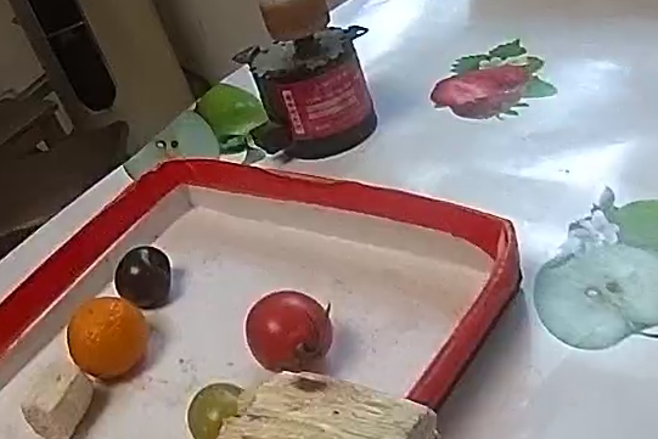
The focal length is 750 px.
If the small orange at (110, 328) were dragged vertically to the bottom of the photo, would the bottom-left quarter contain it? yes
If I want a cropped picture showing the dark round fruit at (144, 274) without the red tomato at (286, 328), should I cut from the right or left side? right
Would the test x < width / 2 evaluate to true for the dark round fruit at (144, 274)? yes
